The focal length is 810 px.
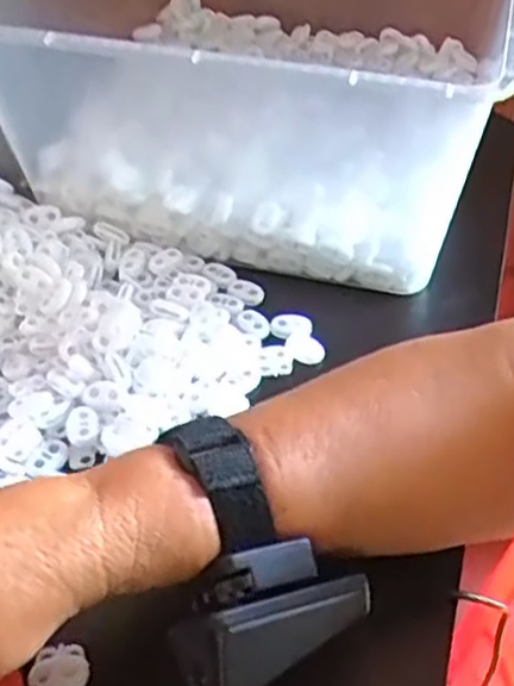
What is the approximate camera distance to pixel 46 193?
0.50 m

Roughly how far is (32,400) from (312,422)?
16.6cm

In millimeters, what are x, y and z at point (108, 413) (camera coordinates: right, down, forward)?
(-73, 35, 401)

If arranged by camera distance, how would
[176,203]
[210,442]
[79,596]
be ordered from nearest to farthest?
[79,596]
[210,442]
[176,203]

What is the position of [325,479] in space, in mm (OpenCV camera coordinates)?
(25, 49, 290)

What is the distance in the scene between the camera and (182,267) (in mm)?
487

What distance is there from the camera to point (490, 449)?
30.7 cm

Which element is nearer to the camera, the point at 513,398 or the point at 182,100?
the point at 513,398

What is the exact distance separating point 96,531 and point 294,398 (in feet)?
0.30

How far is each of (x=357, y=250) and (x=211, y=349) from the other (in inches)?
4.13

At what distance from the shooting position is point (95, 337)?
1.395ft

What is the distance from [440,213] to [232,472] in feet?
0.94

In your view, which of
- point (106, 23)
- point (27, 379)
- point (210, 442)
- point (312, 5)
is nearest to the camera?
point (210, 442)

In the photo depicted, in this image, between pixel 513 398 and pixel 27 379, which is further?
pixel 27 379

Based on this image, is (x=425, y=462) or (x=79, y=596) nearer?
(x=79, y=596)

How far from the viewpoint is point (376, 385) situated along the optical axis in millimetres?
316

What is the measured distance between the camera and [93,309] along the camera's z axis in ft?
1.44

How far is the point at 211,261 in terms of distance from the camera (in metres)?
0.49

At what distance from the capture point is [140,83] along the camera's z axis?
530 mm

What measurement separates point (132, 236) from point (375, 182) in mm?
155

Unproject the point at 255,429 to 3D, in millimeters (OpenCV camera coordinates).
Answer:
(-1, 32, 296)

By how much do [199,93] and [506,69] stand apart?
221 millimetres

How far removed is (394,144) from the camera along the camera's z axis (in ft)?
1.72
